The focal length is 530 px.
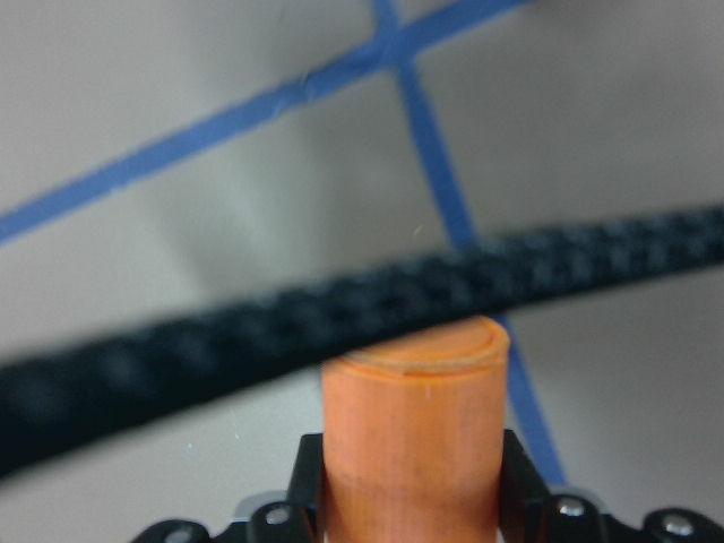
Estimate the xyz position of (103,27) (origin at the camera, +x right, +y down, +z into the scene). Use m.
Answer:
(-0.098, -0.090, 0.193)

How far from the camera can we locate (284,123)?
0.648ft

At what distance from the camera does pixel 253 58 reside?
19.2 centimetres

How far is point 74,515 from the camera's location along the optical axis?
0.253 m

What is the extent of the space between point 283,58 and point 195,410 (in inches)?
5.08

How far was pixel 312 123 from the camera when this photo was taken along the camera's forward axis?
19.7 centimetres

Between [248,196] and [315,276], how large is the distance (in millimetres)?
41

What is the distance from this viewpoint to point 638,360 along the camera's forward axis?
0.213 metres

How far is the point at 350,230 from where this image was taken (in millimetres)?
210

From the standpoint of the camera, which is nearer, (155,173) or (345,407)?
(345,407)

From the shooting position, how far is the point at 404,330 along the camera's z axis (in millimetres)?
186

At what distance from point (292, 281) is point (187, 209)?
0.164ft

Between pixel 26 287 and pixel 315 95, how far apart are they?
0.147m

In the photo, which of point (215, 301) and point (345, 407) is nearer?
point (345, 407)

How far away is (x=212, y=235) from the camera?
0.212 m

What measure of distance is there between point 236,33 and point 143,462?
0.619 ft

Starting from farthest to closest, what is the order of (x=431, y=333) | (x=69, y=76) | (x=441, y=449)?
(x=69, y=76) > (x=431, y=333) > (x=441, y=449)

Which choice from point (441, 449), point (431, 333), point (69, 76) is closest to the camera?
point (441, 449)

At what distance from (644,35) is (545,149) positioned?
48mm

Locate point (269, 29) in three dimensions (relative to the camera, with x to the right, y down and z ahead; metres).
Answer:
(-0.036, -0.087, 0.189)

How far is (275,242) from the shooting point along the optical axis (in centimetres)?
21.2

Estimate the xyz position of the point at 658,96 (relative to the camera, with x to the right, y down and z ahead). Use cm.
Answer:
(10.1, -6.2, 18.5)
